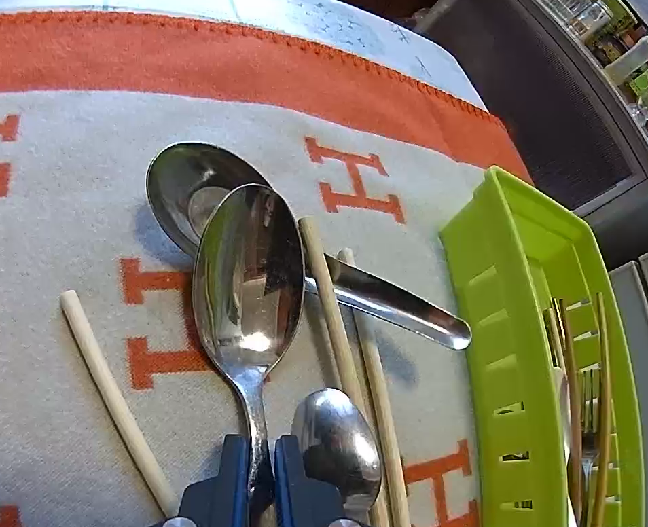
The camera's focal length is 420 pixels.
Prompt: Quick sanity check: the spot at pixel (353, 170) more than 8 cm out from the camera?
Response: Yes.

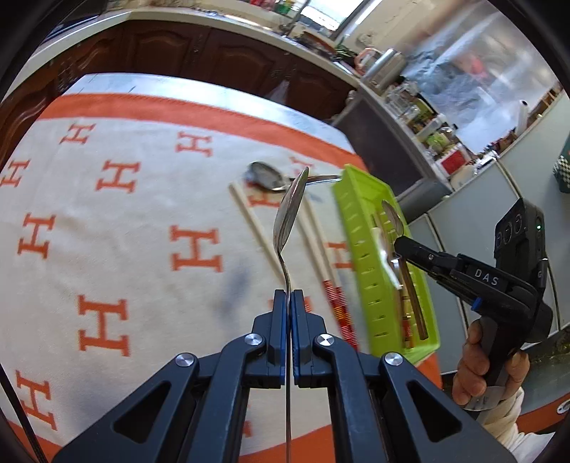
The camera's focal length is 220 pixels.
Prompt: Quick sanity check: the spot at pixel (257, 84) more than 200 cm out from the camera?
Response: No.

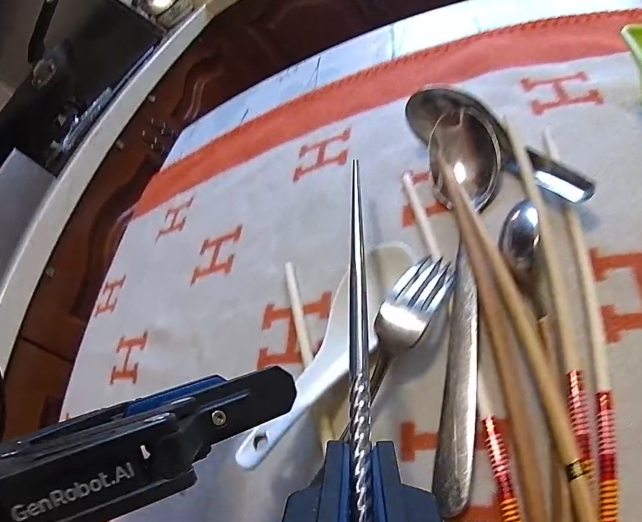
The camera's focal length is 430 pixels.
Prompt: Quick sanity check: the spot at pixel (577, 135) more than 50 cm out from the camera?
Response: No.

